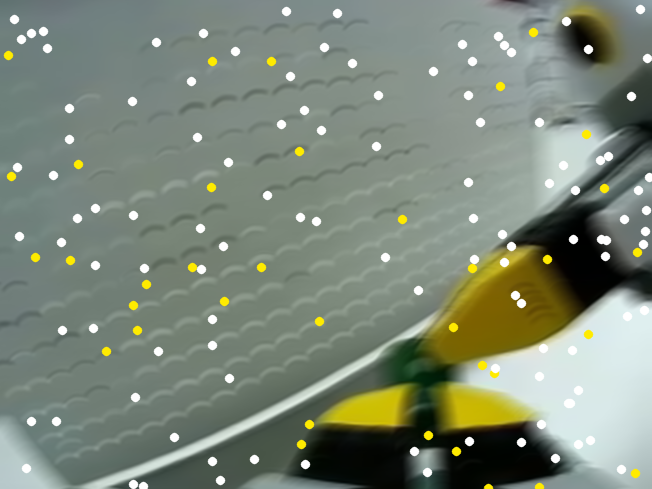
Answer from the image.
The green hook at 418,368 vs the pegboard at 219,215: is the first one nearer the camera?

yep

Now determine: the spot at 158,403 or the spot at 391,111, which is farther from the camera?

the spot at 391,111

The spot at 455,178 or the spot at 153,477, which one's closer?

the spot at 153,477

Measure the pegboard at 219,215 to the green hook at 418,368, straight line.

around 210 mm

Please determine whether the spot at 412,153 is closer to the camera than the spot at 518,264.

nope

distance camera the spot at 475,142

around 400 mm

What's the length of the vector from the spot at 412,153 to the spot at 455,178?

around 69 mm

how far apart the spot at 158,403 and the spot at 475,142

around 426 mm

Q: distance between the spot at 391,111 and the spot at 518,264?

around 277 mm

